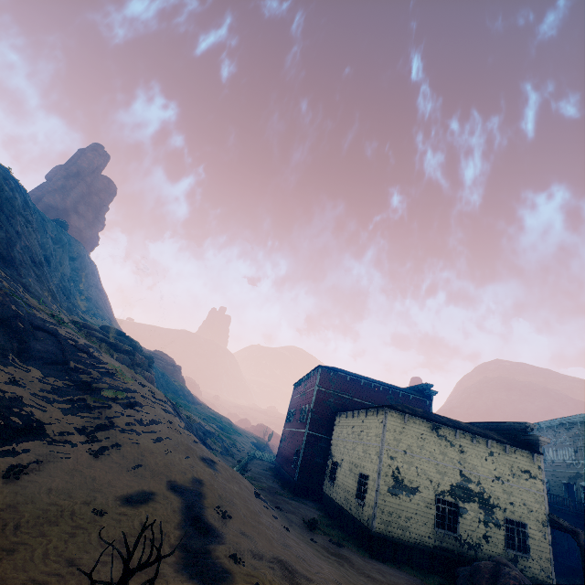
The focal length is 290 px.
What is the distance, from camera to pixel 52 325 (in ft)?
63.3

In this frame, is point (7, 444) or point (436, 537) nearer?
point (7, 444)

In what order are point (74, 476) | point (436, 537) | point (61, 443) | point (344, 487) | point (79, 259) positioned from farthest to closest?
point (79, 259) → point (344, 487) → point (436, 537) → point (61, 443) → point (74, 476)

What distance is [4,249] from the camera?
2625cm

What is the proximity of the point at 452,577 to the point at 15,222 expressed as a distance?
4600 centimetres

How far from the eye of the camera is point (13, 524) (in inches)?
297

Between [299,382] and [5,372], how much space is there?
3102 cm

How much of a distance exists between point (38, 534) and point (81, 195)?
3593 inches

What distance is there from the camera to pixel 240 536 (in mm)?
10539

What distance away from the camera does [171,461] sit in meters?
13.8

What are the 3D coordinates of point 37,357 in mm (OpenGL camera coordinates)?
(-14098, -3606, -16141)

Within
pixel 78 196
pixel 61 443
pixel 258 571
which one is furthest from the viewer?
pixel 78 196

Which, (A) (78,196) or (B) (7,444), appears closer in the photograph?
(B) (7,444)

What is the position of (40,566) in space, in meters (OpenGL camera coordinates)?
(-5.57, -6.06, -6.47)

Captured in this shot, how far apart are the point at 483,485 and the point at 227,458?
87.6 feet

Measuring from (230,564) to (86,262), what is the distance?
7415 cm

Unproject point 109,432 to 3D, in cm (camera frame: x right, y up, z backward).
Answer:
(-864, -661, -1379)

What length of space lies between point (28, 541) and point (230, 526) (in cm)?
619

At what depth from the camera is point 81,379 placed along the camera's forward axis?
1669 centimetres

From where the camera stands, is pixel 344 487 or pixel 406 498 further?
pixel 344 487

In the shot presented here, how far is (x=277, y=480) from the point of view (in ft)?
95.3

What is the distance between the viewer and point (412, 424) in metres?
17.3

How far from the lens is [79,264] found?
63.1 metres
